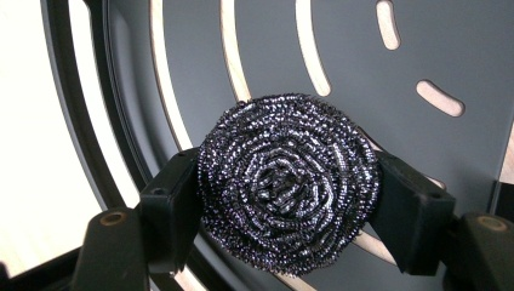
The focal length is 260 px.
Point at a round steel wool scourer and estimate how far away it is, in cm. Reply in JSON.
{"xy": [290, 170], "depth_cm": 7.7}
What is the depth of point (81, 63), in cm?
15.3
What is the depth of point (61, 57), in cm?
11.4
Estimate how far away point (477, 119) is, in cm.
13.1
